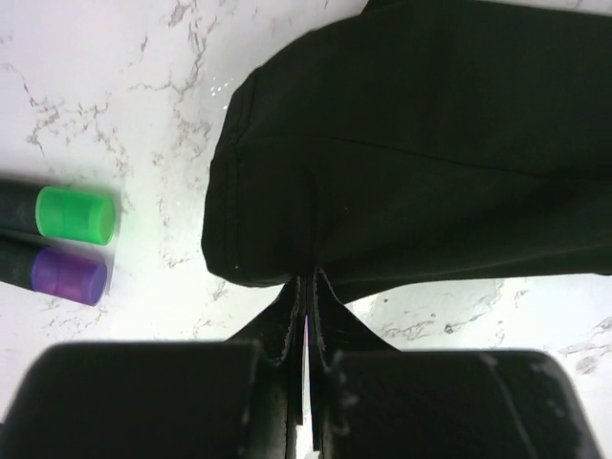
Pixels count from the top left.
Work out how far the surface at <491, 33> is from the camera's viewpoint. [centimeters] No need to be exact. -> 17 cm
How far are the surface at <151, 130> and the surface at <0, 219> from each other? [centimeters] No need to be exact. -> 9 cm
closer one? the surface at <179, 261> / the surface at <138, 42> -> The surface at <138, 42>
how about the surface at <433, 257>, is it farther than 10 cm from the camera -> Yes
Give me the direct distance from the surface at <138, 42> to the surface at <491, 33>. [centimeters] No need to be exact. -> 17 cm
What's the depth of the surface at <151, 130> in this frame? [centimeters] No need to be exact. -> 19 cm
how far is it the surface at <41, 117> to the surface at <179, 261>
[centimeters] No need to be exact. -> 10 cm
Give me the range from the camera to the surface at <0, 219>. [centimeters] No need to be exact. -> 19 cm
